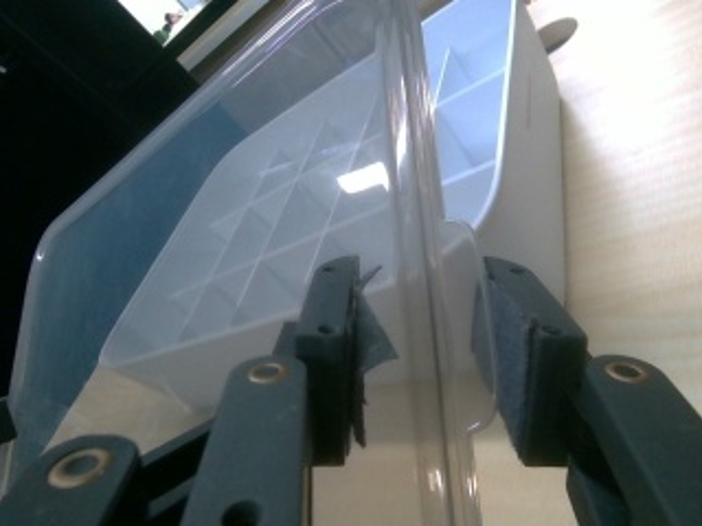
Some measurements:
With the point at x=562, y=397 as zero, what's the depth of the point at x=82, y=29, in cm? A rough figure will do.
About 126 centimetres
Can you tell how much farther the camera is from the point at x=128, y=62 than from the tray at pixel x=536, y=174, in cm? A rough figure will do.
About 116 centimetres
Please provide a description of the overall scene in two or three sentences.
A dark gripper holds the edge of a clear plastic lid above a white box divided into compartments. The box rests on a light-coloured wooden surface. The area at the upper left is mostly dark, with a small bright patch near the top.
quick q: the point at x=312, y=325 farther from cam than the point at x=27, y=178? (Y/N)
N
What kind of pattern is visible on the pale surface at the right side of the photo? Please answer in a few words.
A light wood grain
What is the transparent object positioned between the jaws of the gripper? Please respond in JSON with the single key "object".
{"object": "clear plastic lid"}
